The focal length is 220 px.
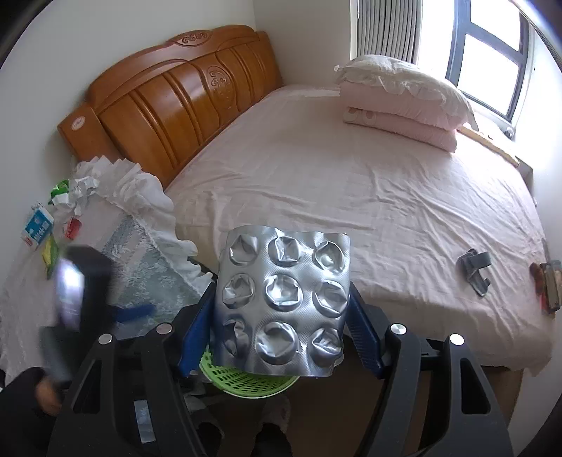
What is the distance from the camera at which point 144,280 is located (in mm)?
333

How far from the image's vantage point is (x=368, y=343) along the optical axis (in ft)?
0.25

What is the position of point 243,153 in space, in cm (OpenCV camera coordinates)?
(-16.1, -33.4, 88.0)

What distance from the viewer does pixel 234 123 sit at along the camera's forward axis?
1.06 m

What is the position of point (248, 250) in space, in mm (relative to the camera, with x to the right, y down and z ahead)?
(-15, 9, 102)

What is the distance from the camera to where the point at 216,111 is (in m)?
0.94

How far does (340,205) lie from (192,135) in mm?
718

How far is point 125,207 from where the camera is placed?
11.86 inches

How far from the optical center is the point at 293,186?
73.9cm

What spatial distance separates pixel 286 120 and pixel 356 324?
44.78 inches

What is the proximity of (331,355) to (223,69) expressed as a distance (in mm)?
1269

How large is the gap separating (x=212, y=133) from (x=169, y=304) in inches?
34.68

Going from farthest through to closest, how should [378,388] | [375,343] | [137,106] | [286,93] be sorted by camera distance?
[286,93] → [378,388] → [137,106] → [375,343]

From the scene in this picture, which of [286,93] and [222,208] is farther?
[286,93]

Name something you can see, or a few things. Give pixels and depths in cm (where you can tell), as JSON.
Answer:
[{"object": "foil blister pack", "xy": [282, 302], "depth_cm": 8.8}, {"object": "tabletop", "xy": [25, 291]}]

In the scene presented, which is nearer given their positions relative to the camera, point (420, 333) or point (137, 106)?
point (420, 333)

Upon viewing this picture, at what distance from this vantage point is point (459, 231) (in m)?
0.56

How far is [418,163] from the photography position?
781mm
